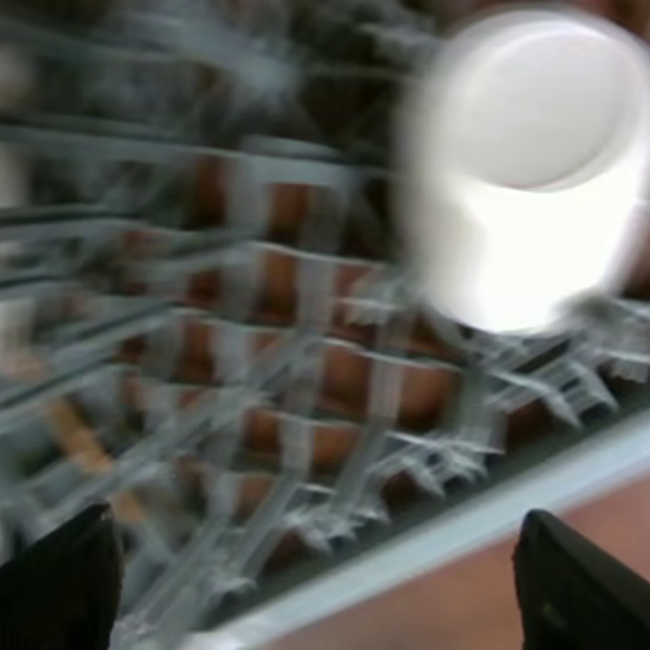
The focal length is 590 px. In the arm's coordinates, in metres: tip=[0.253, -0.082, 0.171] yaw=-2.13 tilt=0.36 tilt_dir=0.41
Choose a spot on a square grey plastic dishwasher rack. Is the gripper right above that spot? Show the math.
Square grey plastic dishwasher rack: pixel (212, 102)
Going straight down, the gripper lands at: (428, 322)
Gap right in the image ≈ -0.098 m
Gap up in the image ≈ 0.092 m
Image right, in the arm's axes = (cos(yaw), sin(yaw)) = (cos(-2.13), sin(-2.13)) = (-0.531, -0.848)
Image up, in the arm's axes = (-sin(yaw), cos(yaw)) = (0.848, -0.531)
Move = gap right × image right + gap up × image up = -0.098 × (-0.531, -0.848) + 0.092 × (0.848, -0.531) = (0.130, 0.034) m
Goal = tip + move = (0.253, -0.082) + (0.130, 0.034) = (0.383, -0.048) m
Length of the move = √(0.130² + 0.034²) = 0.134 m
Lined up (within 0.02 m)? 0.134 ≥ 0.02, so no
